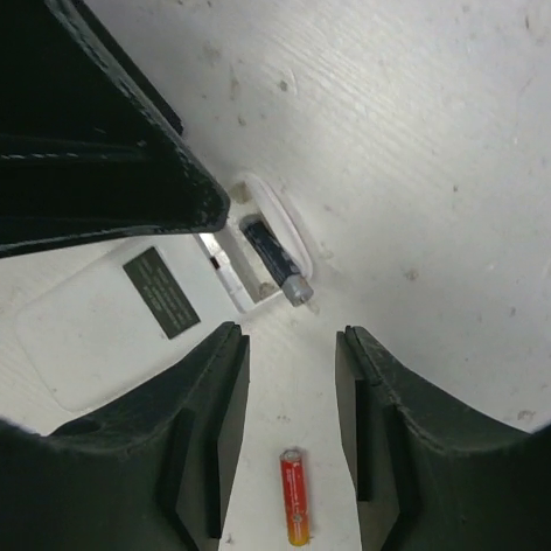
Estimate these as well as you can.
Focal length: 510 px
Operator: teleop here, will the small black sticker fit between the pads at 3.7 centimetres open? Answer yes or no.
Robot: yes
Operator: How long would the small black sticker be if I held it up to a ruler? Spell it out.
Robot: four centimetres
Operator: Estimate the real-world distance between the red battery near 292,468 and the small black sticker near 165,299. Spell it out.
Robot: nine centimetres
